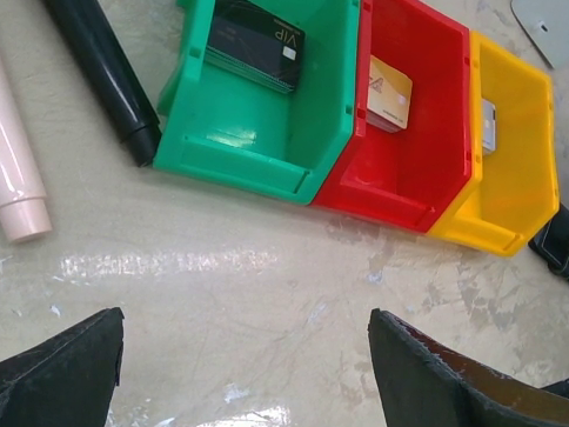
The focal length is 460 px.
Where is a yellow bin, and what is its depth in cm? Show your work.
Location: (509, 199)
Opposite edges: (487, 251), (526, 63)
Apparent span = √((526 − 487)² + (251 − 63)²) = 192 px
True span ≈ 18.3 cm
Depth = focal length × true span ÷ apparent span = 460 × 18.3 ÷ 192 = 43.8 cm
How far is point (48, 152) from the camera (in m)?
0.29
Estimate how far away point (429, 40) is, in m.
0.40
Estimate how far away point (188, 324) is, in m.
0.32
